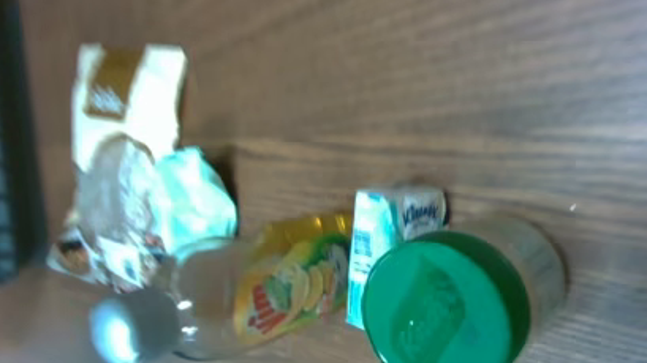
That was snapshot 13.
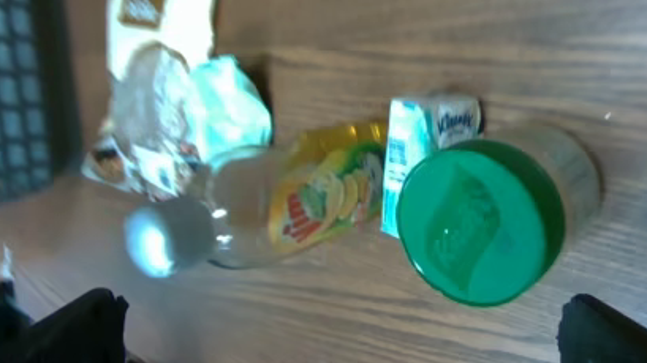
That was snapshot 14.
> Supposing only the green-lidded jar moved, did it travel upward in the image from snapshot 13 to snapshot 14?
yes
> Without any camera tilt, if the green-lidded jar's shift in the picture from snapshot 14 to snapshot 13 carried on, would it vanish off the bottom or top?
bottom
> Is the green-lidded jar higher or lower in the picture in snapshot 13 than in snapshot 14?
lower
